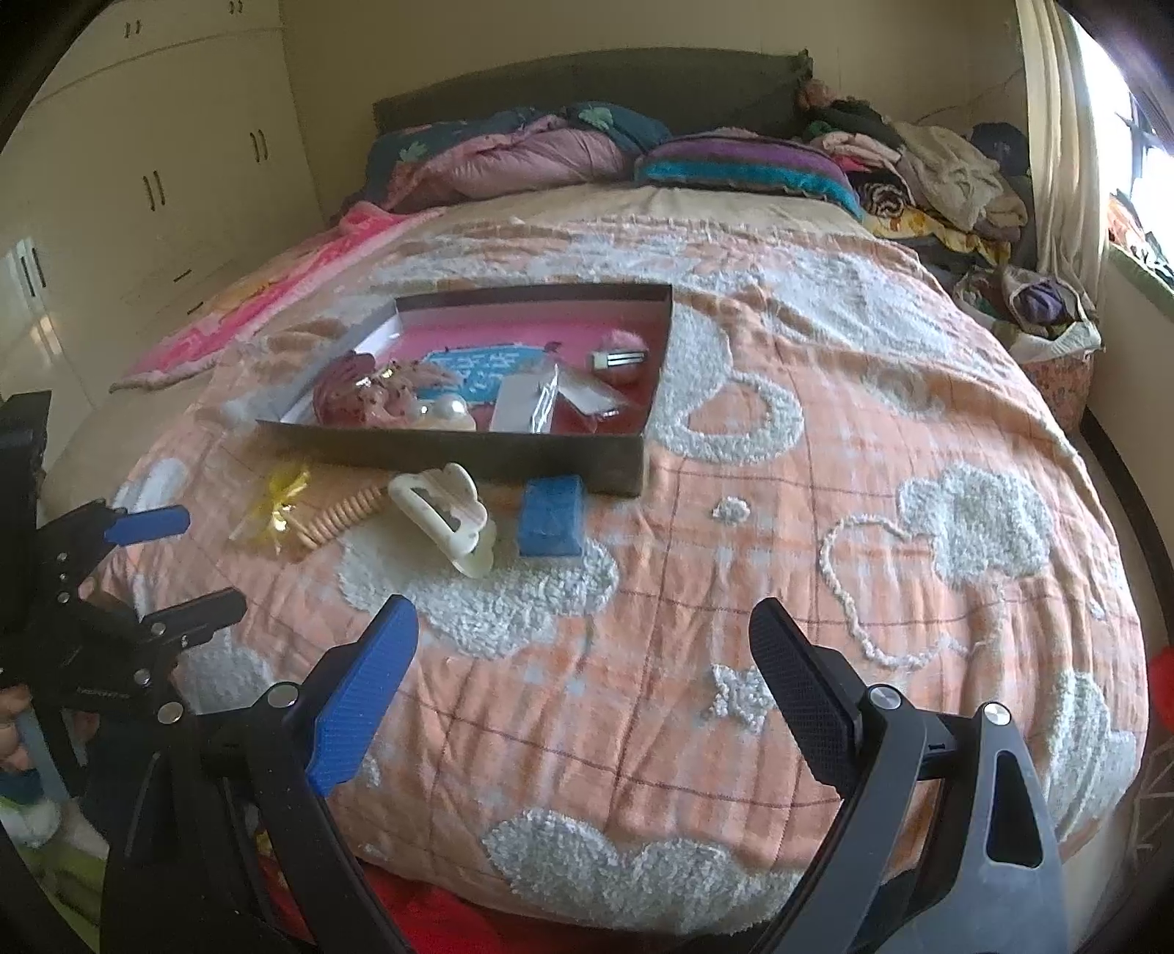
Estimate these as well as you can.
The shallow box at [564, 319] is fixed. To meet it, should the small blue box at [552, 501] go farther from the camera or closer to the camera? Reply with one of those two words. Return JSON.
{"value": "farther"}
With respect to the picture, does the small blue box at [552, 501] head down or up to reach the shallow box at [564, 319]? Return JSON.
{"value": "up"}
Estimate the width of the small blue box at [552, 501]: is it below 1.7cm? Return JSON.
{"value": false}
